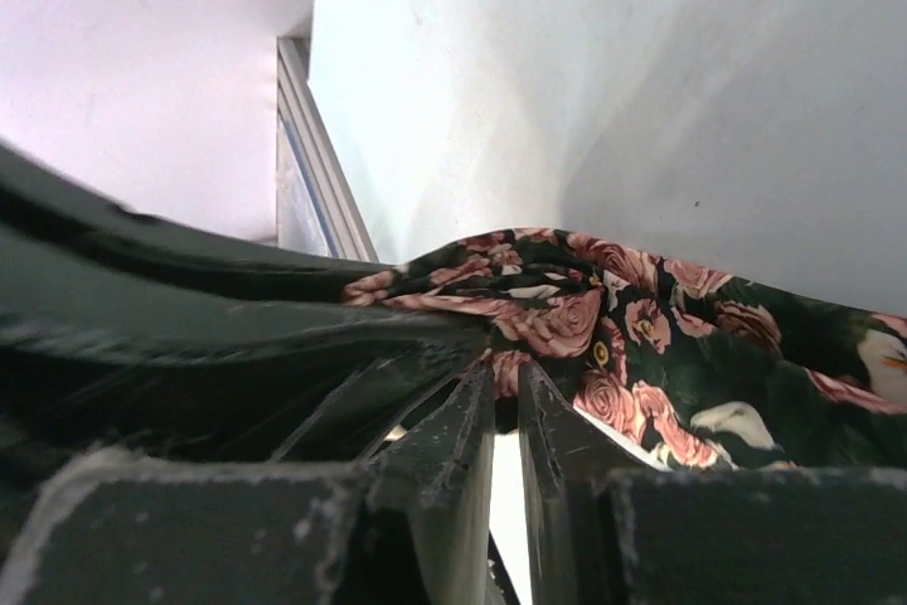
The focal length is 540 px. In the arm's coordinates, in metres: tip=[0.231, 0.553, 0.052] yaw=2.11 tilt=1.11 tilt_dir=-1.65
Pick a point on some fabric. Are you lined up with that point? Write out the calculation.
Fabric: at (741, 374)
Where the gripper would land if lowered straight down: (504, 368)
Offset right in the image ≈ 0.053 m
Offset up in the image ≈ 0.013 m
Image right, in the arm's axes = (cos(yaw), sin(yaw)) = (cos(2.11), sin(2.11)) = (-0.513, 0.858)
Image up, in the arm's axes = (-sin(yaw), cos(yaw)) = (-0.858, -0.513)
Move = offset right × image right + offset up × image up = 0.053 × (-0.513, 0.858) + 0.013 × (-0.858, -0.513) = (-0.038, 0.039) m
Goal = tip + move = (0.231, 0.553) + (-0.038, 0.039) = (0.193, 0.592) m
Distance to move = √((-0.038)² + 0.039²) = 0.054 m
Lined up (within 0.02 m)? 0.054 ≥ 0.02, so no
